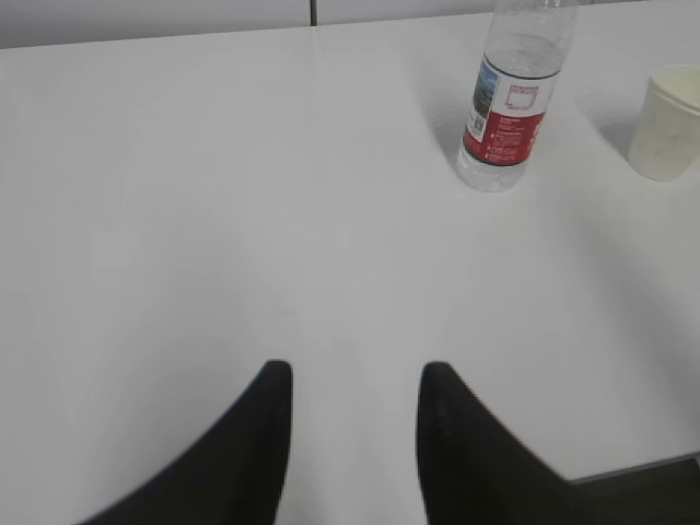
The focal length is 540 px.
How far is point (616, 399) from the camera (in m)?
0.36
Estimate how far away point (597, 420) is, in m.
0.35
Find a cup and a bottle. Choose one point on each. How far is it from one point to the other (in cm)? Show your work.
Cup: at (667, 123), depth ≈ 46.3 cm
Bottle: at (512, 103), depth ≈ 41.5 cm
Gap in the image plane ≈ 14.6 cm
Depth gap = 46.3 − 41.5 = 4.8 cm
Total distance = √(gap in the image plane² + depth gap²) = √(14.6² + 4.8²) = 15.4 cm
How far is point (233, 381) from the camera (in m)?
0.36
